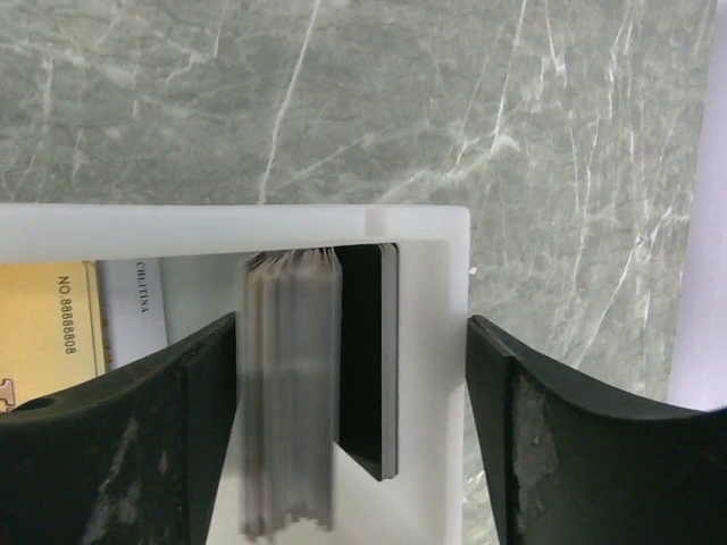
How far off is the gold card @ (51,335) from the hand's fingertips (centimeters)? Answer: 9.6
